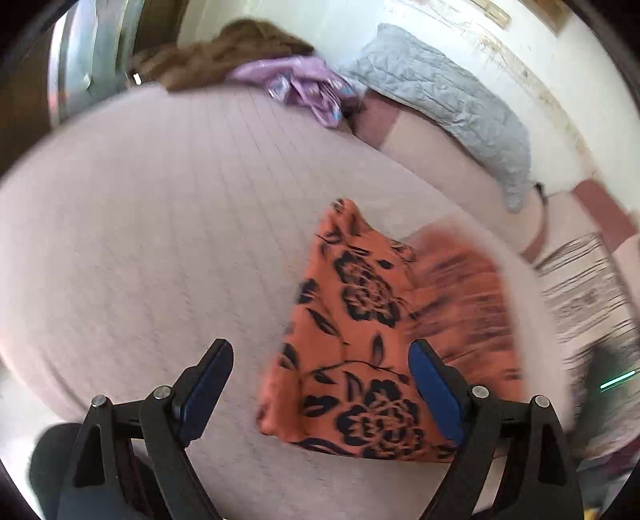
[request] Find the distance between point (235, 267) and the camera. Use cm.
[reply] It's about 20.8 cm away.
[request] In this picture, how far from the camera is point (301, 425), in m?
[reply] The camera is 0.135 m from point (301, 425).
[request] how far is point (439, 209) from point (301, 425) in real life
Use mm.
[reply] They're about 506 mm apart.
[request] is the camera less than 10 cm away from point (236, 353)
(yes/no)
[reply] no
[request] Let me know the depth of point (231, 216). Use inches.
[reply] 9.4 in or so.
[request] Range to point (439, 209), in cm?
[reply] About 48.6 cm.
